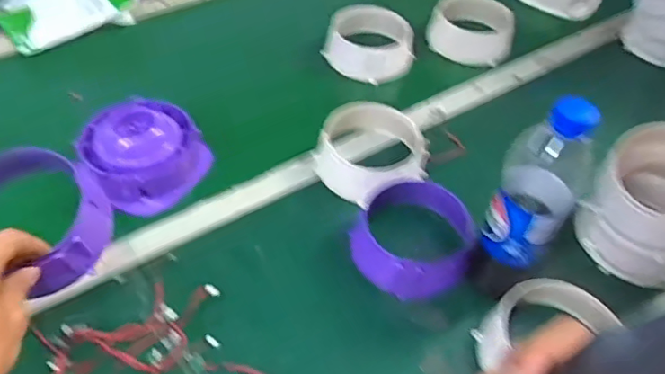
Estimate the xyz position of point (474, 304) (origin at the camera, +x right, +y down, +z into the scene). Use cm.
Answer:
(14.4, 11.8, 56.3)

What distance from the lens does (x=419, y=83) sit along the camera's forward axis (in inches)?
35.62

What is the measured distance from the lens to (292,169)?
27.49 inches

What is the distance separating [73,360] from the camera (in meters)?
0.501

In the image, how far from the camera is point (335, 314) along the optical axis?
0.556 m

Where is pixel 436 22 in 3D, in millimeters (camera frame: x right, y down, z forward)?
(171, -271, 917)

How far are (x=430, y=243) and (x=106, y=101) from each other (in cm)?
69.0

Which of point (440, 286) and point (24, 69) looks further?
point (24, 69)

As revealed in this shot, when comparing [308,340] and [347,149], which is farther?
[347,149]

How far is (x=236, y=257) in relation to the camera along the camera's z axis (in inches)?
22.96

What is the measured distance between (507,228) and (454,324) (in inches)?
4.44

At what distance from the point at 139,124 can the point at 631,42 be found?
82.0cm

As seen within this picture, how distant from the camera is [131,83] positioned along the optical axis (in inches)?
39.78

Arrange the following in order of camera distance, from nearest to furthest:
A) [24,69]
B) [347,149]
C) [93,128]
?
[93,128] → [347,149] → [24,69]

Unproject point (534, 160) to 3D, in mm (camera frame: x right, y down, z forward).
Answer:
(175, -23, 484)

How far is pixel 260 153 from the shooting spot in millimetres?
1021

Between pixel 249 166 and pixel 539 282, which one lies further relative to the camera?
pixel 249 166

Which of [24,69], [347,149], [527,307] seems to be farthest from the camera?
[24,69]

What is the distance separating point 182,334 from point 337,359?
0.148m

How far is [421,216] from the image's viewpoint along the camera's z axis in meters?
0.639

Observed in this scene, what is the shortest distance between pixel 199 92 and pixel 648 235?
747mm

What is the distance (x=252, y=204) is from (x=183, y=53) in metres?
0.450

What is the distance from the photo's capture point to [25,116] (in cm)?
98.8
